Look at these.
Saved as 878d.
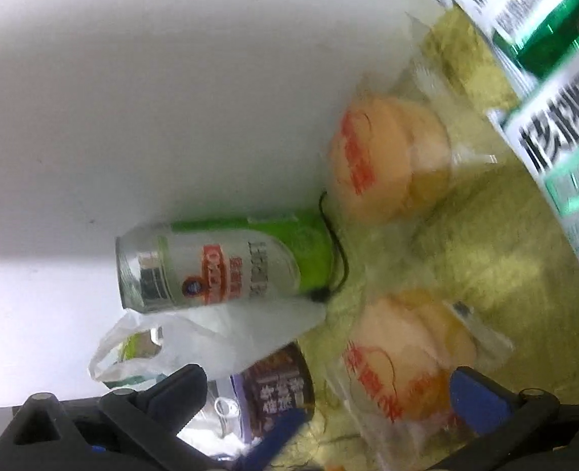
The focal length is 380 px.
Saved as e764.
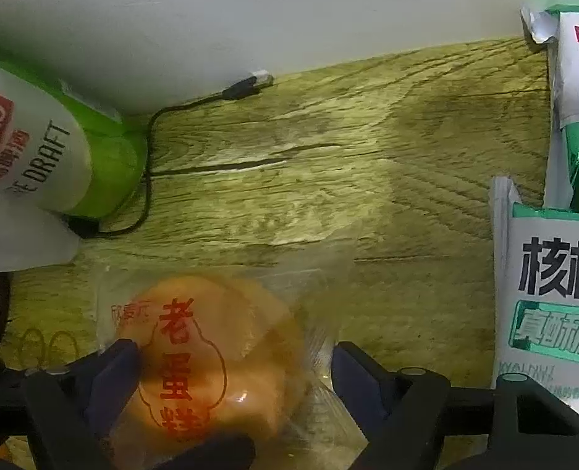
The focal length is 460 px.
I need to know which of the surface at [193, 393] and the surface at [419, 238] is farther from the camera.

surface at [419, 238]

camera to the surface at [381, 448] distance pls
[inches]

2.6

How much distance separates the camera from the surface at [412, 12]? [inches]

6.4

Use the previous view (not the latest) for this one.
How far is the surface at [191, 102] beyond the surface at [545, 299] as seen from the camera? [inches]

2.5

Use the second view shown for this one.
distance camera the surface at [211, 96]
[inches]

9.1

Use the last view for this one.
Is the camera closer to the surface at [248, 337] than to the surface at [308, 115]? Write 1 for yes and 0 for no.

1

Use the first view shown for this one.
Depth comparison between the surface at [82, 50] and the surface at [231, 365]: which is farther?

surface at [231, 365]

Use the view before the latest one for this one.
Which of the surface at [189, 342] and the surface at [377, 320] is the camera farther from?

surface at [189, 342]

